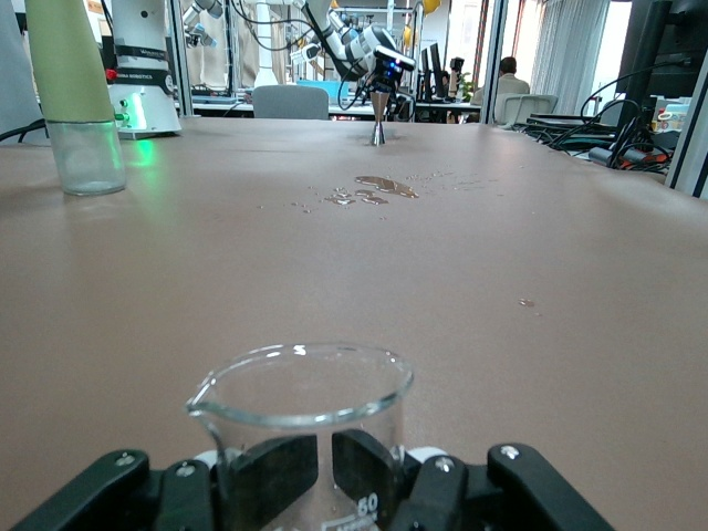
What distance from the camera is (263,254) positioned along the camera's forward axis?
356 millimetres

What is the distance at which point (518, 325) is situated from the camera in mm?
262

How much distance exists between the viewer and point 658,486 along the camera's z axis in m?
0.158

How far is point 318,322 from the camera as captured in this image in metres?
0.259

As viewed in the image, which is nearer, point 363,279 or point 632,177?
point 363,279

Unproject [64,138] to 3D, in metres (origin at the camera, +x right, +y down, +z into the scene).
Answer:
(-0.332, -0.146, 0.483)

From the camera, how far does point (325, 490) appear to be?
0.106 metres

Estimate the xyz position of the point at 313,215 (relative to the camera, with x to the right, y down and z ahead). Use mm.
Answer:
(-47, -57, 466)

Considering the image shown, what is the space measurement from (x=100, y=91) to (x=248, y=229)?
10.44 inches

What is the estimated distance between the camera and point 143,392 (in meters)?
0.197

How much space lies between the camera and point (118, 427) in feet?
0.579

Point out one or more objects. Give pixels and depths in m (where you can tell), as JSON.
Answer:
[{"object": "bottle", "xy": [73, 94], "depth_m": 0.469}, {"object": "beaker", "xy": [301, 404]}]

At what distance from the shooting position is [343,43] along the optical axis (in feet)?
3.323

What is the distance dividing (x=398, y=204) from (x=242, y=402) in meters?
0.414

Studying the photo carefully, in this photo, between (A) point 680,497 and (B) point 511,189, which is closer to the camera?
(A) point 680,497

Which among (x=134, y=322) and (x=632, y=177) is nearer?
(x=134, y=322)

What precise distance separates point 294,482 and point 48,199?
539 millimetres

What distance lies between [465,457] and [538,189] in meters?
0.531
